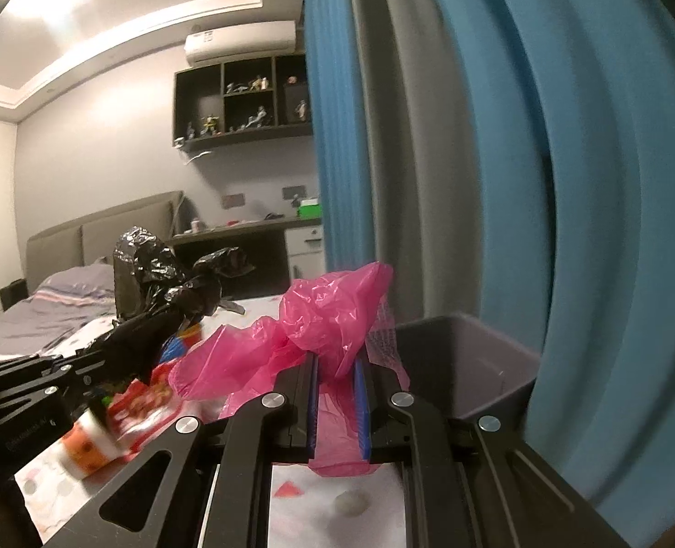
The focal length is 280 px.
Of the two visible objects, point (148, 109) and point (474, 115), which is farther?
point (148, 109)

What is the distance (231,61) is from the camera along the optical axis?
4.613 ft

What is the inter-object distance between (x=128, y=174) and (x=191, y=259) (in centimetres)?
98.5

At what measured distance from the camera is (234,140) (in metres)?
1.706

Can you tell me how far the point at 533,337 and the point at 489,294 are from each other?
0.105 meters

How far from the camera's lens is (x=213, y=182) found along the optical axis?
185.3 centimetres

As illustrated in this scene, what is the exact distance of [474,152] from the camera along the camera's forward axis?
1.232 ft

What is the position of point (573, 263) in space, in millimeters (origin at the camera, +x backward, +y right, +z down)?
(-204, 228, -11)

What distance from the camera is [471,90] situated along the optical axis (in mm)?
316

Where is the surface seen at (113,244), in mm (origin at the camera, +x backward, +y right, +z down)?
(-1538, -1585, -216)

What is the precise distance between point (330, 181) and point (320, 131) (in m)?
0.316

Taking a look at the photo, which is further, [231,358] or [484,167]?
[484,167]

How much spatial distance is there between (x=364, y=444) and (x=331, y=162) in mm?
1090

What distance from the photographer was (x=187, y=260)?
1570mm

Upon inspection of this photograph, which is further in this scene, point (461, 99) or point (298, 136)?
point (298, 136)

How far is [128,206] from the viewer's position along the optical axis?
1.669 meters

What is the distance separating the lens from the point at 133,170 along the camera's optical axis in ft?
5.427

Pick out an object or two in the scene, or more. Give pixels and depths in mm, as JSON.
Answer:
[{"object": "grey bin", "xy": [488, 344], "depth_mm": 385}, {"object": "pink plastic bag", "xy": [332, 308], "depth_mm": 101}, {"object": "black plastic bag", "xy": [153, 262], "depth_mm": 174}]
